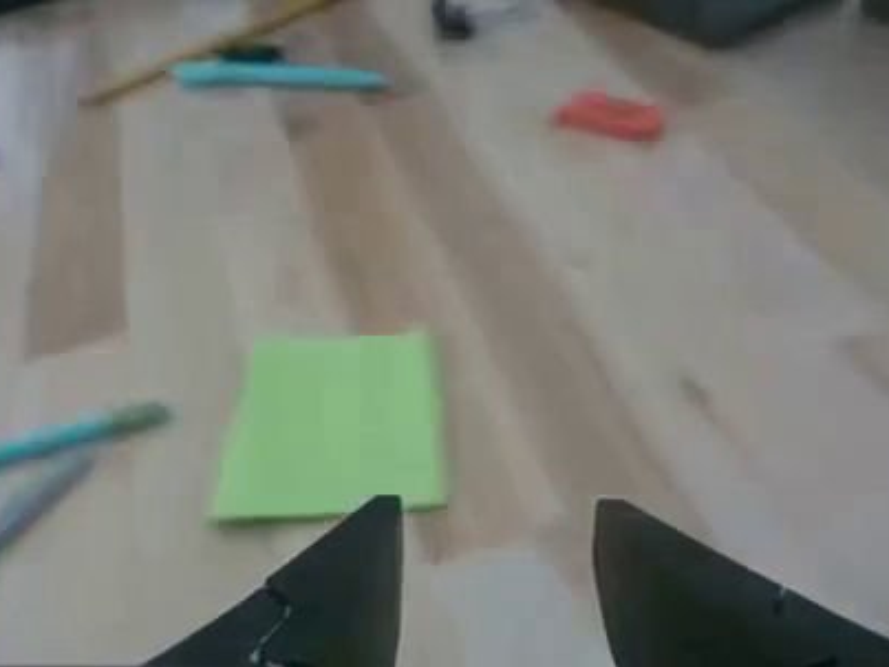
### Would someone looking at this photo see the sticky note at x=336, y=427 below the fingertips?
no

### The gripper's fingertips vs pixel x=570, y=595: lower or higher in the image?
higher

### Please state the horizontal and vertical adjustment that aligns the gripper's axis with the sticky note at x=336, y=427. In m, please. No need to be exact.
left 0.04 metres, then down 0.04 metres

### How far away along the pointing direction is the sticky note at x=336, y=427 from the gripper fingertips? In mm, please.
about 133 millimetres

